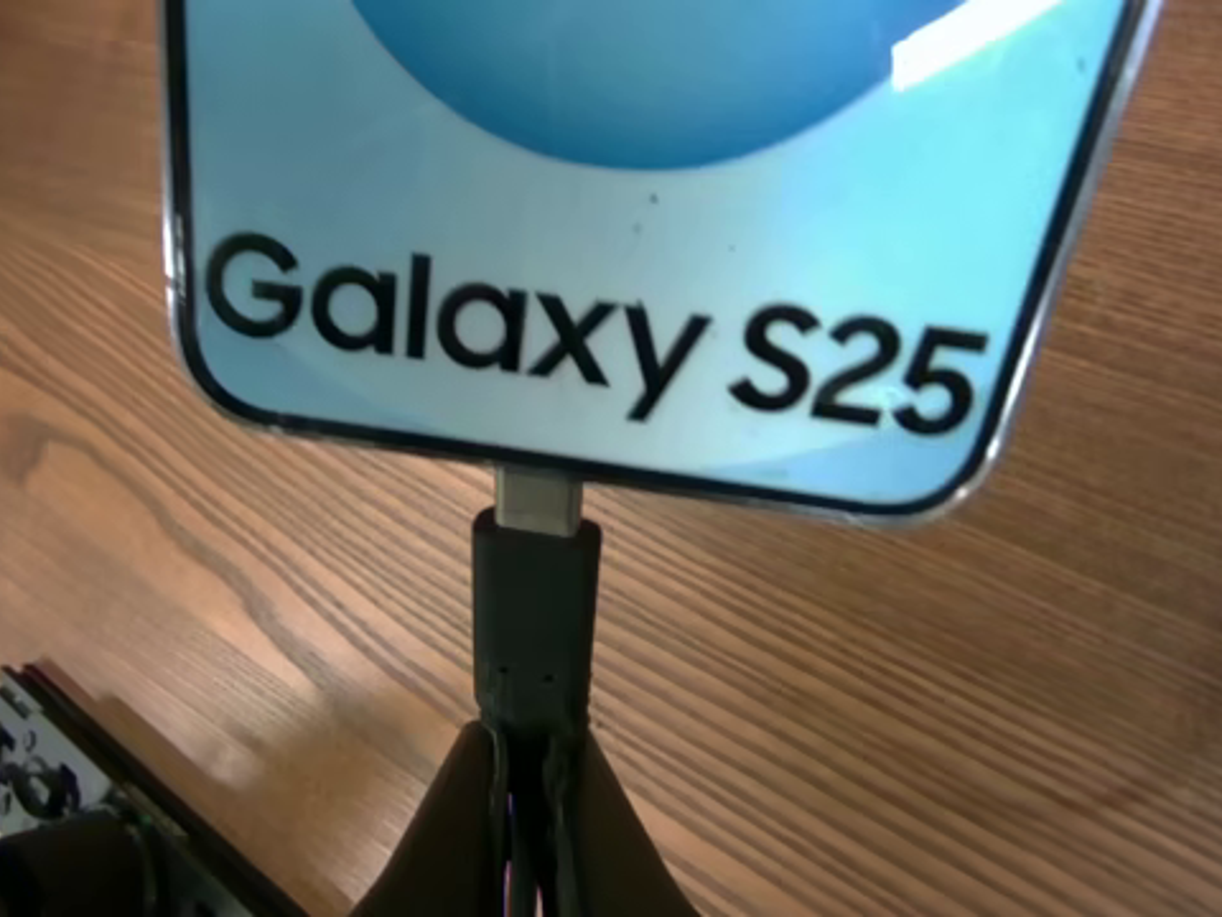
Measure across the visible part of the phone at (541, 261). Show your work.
Actual span ≈ 6.9 cm
Edge pixels: (169, 261), (1062, 261)
Span in pixels = 1062 − 169 = 893 px
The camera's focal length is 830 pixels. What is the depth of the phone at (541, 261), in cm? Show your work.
Distance = focal length × actual span / span in pixels = 830 × 6.9 / 893 = 6.4 cm
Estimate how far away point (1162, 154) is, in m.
0.268
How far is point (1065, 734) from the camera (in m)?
0.258
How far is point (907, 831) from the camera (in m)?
0.273
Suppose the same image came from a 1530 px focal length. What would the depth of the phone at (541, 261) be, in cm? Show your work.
Distance = focal length × actual span / span in pixels = 1530 × 6.9 / 893 = 11.8 cm
